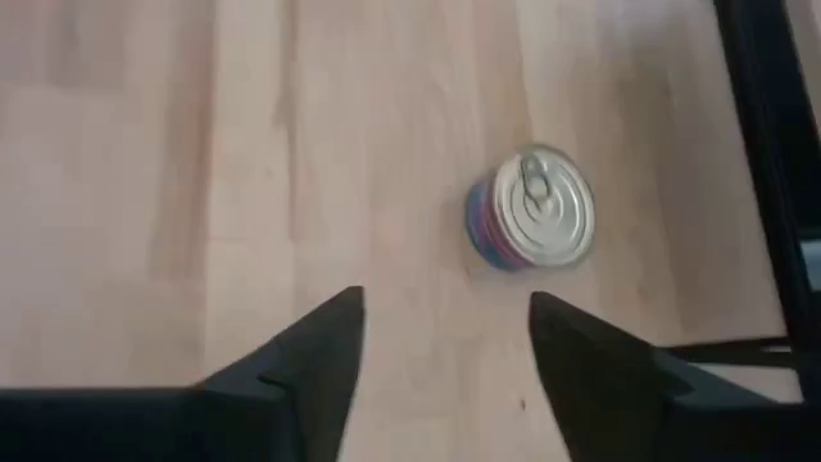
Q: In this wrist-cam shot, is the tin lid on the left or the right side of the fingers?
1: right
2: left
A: 1
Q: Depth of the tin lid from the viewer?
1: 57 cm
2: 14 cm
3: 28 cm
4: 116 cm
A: 3
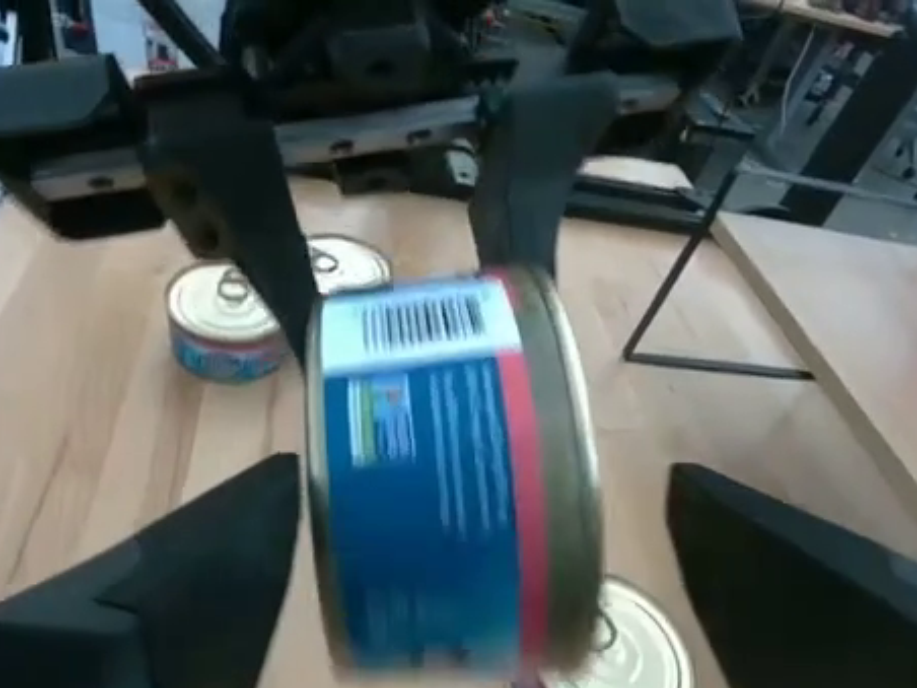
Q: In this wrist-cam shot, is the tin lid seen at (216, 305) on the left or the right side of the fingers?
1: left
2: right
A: 1
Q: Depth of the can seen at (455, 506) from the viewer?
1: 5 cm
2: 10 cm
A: 2
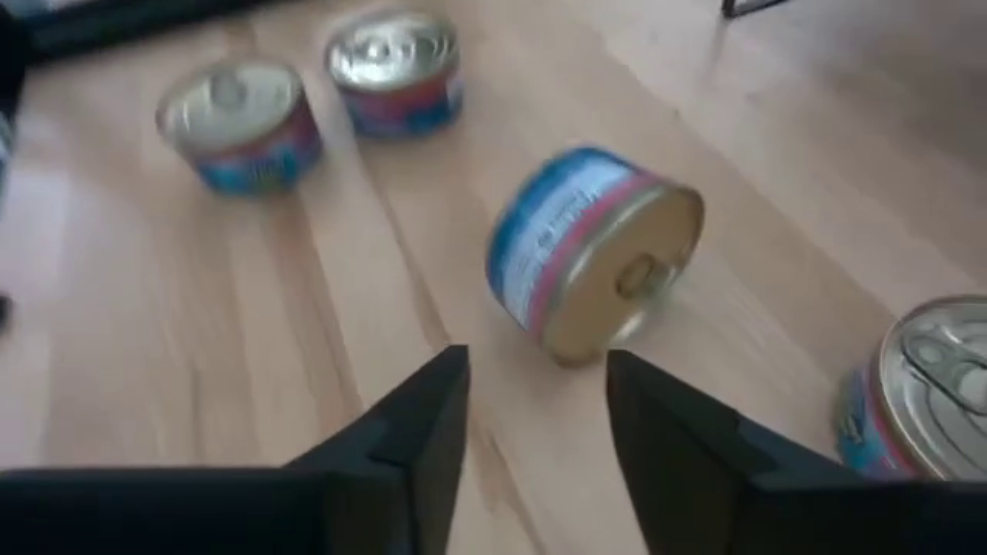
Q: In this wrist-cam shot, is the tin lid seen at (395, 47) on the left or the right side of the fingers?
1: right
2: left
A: 2
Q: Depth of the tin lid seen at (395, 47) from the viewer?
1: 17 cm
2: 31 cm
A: 2
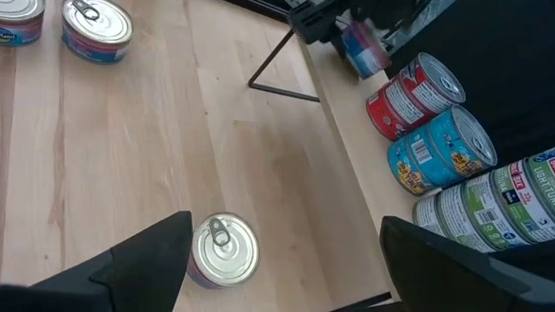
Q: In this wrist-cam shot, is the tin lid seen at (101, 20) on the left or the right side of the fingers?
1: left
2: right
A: 1
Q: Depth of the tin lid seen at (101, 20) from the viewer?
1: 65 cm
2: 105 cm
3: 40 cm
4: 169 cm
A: 3
